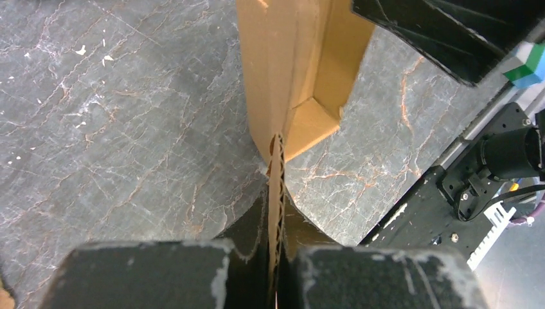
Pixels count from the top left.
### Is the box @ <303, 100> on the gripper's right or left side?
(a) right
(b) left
a

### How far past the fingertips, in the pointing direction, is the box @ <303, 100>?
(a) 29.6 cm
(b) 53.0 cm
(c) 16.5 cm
c

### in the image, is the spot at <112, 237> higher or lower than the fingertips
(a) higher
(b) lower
b

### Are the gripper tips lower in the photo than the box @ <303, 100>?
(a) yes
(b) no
a

